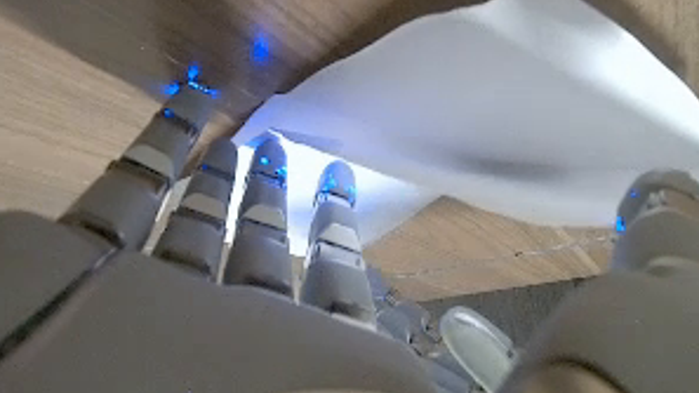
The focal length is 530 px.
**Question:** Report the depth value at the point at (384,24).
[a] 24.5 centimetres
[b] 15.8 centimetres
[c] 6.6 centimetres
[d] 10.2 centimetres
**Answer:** [b]

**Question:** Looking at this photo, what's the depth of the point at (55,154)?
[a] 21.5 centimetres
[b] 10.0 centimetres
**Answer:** [a]

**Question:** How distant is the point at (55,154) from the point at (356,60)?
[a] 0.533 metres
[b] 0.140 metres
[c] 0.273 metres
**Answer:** [b]

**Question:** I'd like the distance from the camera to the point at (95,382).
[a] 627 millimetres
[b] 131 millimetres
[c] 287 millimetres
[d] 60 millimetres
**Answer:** [d]

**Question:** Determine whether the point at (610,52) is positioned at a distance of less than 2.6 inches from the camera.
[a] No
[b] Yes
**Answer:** [a]

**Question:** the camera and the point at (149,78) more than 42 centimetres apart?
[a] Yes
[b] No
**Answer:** [b]

